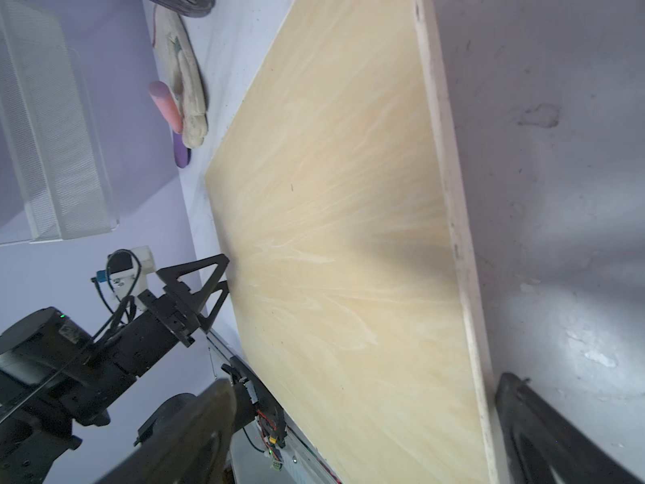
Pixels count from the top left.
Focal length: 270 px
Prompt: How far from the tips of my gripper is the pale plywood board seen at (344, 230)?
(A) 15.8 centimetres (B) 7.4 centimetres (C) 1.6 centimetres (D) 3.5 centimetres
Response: (B)

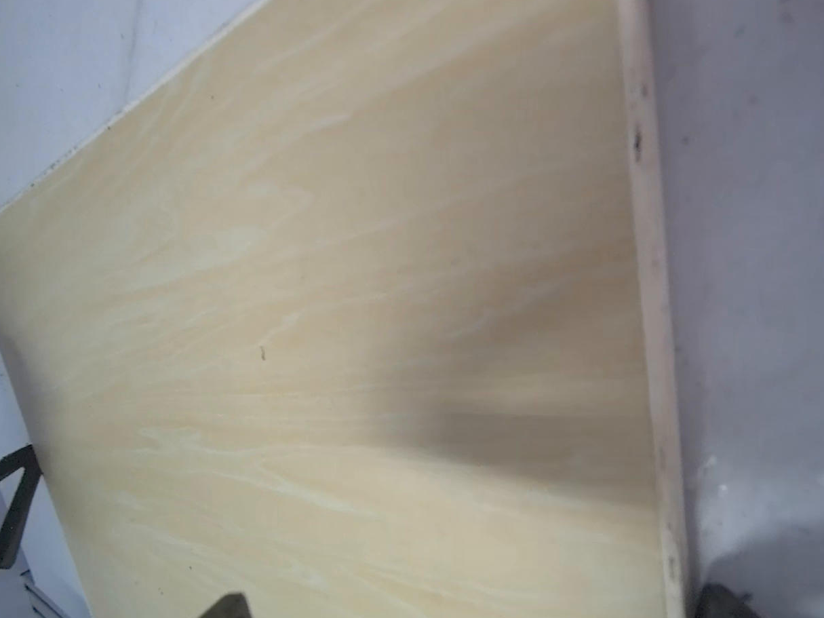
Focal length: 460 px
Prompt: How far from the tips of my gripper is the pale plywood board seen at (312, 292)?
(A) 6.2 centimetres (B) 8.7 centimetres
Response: (B)

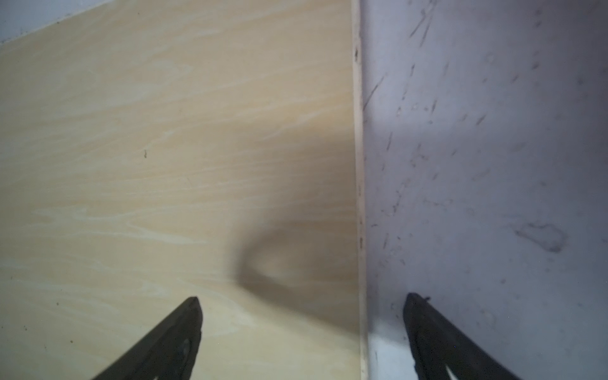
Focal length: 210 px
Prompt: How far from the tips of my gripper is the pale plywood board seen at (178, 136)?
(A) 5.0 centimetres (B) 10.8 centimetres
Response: (B)

